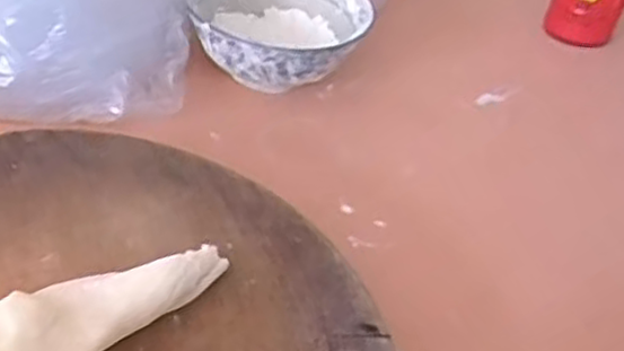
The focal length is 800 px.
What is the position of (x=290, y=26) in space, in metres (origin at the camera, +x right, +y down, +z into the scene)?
(-0.019, -0.126, 0.689)

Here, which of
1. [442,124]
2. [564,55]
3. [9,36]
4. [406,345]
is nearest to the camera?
[406,345]

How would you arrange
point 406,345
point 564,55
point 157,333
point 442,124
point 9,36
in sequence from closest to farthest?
1. point 157,333
2. point 406,345
3. point 9,36
4. point 442,124
5. point 564,55

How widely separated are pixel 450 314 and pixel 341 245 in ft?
0.27

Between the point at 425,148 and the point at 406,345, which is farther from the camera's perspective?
the point at 425,148

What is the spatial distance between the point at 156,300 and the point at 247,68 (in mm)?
280

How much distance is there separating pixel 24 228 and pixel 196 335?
0.12 meters

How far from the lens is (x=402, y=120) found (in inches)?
25.55

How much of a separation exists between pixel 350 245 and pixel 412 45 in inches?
11.01

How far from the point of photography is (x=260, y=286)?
42.1cm

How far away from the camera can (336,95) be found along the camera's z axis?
663 mm

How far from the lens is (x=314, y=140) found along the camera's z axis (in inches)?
24.16

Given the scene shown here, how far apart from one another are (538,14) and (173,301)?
576mm

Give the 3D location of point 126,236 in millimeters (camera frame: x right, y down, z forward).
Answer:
(-102, 33, 432)

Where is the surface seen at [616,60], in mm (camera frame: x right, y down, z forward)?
(273, -103, 776)

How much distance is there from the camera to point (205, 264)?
0.39 m

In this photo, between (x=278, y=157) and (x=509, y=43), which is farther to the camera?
(x=509, y=43)

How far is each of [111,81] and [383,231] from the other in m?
0.22

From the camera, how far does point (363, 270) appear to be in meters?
0.50

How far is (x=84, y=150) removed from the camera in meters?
0.48

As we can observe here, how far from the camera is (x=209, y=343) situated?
385mm

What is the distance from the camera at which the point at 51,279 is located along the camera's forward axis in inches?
15.65
